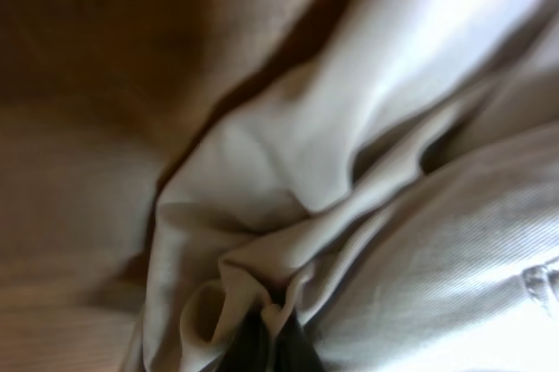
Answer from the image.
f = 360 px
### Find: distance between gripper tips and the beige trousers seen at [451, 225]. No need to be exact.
The fingertips are 6 centimeters from the beige trousers seen at [451, 225].

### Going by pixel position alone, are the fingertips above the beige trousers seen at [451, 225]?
No.

